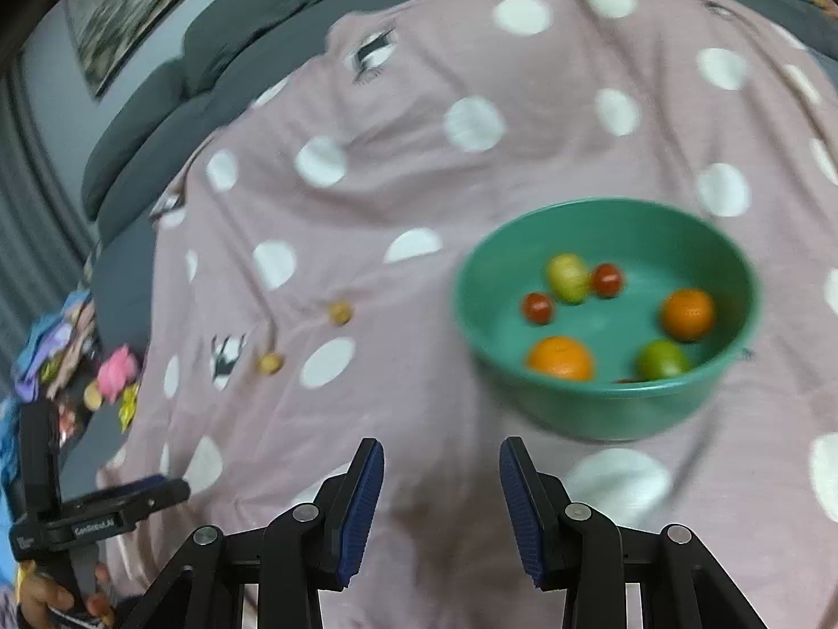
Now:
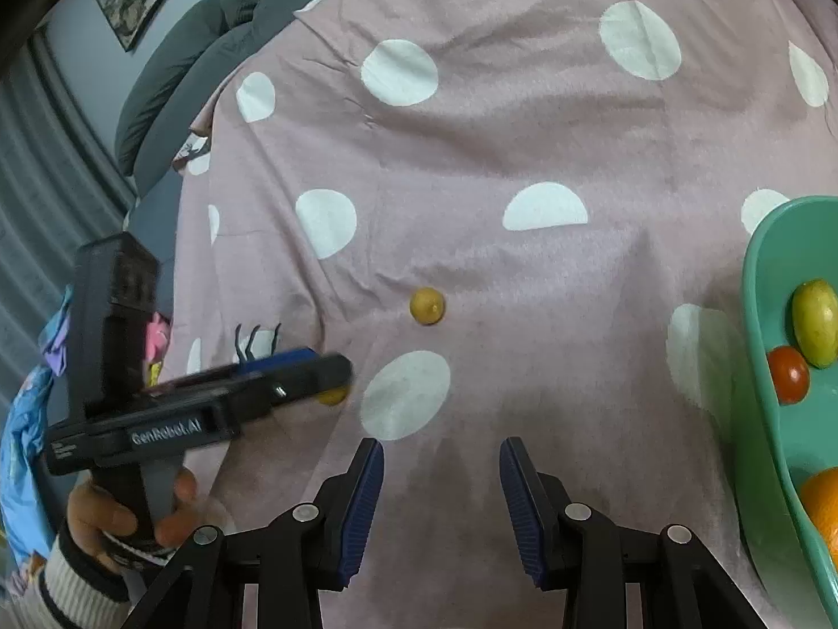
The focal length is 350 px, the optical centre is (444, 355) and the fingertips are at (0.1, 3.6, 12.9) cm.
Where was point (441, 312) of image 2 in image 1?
[348, 316]
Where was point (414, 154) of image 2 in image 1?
[330, 216]
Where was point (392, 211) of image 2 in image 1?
[318, 254]
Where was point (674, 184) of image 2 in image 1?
[499, 218]
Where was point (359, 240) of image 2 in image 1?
[297, 275]
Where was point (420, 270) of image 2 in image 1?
[336, 291]
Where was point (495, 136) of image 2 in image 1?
[381, 202]
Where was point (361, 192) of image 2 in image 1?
[298, 242]
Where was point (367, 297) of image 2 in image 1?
[303, 311]
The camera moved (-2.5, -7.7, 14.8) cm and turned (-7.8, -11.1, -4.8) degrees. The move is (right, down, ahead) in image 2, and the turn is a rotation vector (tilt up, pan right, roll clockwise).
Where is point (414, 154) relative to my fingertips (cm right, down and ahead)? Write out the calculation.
Match in image 1: (330, 216)
Lens distortion: too large to triangulate
Depth ≈ 27.3 cm
Right of the camera ≈ -2.7 cm
Down from the camera ≈ -17.8 cm
From the fingertips = (right, down, depth) - fingertips = (-2.7, -17.8, 27.3) - (0.1, 3.6, 12.9) = (-2.8, -21.4, 14.4) cm
Would the fingertips close on that exact spot? no
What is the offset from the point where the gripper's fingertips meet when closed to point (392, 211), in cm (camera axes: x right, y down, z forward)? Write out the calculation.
Match in image 1: (318, 254)
Lens distortion: too large to triangulate
Depth ≈ 28.6 cm
Right of the camera ≈ -4.6 cm
Down from the camera ≈ -12.7 cm
From the fingertips = (right, down, depth) - fingertips = (-4.6, -12.7, 28.6) - (0.1, 3.6, 12.9) = (-4.7, -16.3, 15.7) cm
Would the fingertips close on that exact spot? no
